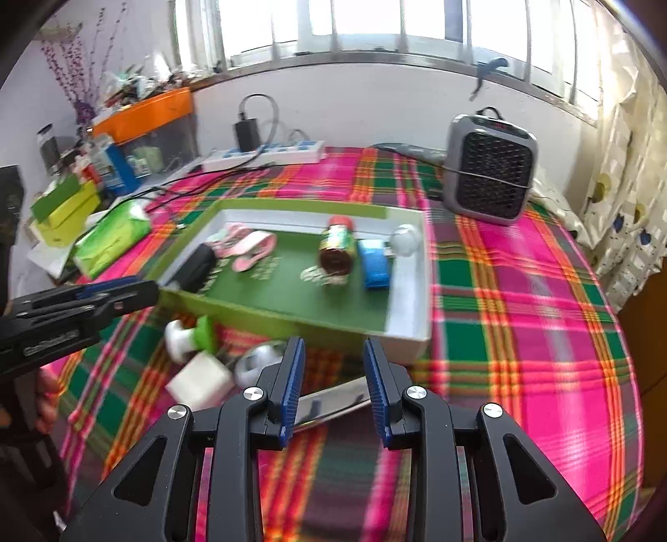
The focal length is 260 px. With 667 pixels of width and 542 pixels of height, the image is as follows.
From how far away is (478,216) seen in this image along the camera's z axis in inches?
11.03

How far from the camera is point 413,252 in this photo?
9.38 inches

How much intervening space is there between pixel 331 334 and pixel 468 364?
104mm

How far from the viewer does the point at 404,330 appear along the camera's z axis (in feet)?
0.611

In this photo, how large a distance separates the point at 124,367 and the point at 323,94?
58.0 centimetres

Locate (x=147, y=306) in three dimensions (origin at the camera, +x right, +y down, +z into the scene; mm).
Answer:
(-127, 18, 142)

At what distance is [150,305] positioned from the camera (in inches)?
5.70

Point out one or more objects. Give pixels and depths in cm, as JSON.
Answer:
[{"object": "red cap", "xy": [341, 222], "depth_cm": 23.5}, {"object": "white-and-green knob", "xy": [188, 340], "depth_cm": 16.3}, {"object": "white cube", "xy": [200, 382], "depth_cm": 14.5}, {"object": "blue box", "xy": [374, 263], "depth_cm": 21.6}, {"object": "shallow green cardboard tray", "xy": [292, 323], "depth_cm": 16.2}]

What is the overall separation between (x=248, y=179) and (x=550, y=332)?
0.476 meters

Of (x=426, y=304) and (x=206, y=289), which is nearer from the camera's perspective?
(x=426, y=304)

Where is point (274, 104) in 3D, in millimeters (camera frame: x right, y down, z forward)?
(-131, -402, 480)

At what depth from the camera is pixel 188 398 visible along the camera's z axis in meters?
0.136

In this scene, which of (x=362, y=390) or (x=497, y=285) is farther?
(x=497, y=285)

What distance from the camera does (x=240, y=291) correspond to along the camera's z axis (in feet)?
0.734

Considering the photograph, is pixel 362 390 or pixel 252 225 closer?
pixel 362 390

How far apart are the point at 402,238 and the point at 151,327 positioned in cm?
25.6

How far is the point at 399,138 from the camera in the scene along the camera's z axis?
0.477 metres

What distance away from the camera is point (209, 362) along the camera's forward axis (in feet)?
0.511
